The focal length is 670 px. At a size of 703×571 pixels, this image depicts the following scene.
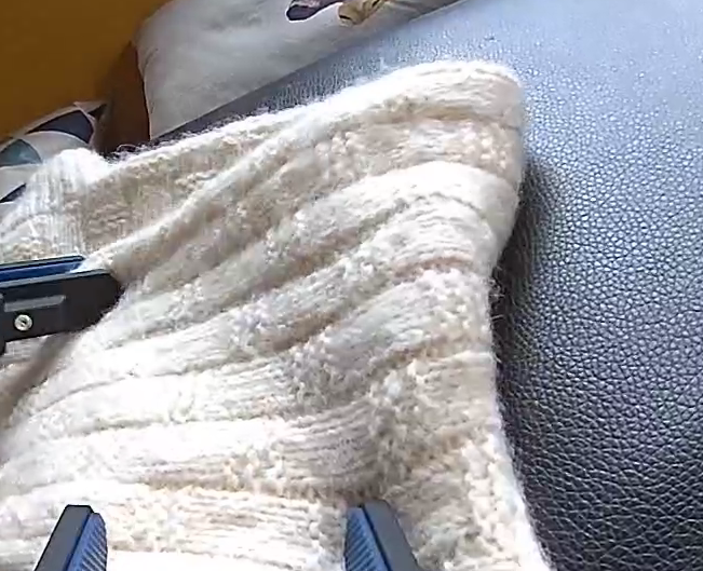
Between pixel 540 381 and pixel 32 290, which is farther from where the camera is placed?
pixel 32 290

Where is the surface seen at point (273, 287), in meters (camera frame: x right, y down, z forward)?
(-0.019, 0.001, 0.160)

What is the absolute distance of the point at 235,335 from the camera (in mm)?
156

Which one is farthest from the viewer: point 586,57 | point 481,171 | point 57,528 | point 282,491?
point 586,57

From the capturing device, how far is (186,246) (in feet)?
0.610

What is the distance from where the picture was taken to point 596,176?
17.6 centimetres

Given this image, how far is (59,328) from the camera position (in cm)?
18.3

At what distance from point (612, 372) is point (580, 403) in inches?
0.40

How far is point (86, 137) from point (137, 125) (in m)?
0.074

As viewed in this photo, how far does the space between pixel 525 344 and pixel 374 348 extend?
0.040 meters

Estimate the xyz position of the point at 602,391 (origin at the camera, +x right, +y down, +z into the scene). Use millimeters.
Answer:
(54, 21, 133)

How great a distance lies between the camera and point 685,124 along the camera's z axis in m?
0.175

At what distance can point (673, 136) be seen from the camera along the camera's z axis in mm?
174

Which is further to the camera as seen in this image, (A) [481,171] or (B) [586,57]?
(B) [586,57]

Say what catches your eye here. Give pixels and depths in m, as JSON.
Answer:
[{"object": "sweater", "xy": [293, 289], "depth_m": 0.154}]

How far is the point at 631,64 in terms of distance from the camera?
0.668 feet

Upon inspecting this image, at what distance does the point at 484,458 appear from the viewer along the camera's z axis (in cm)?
12.0

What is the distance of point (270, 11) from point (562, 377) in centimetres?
53.4
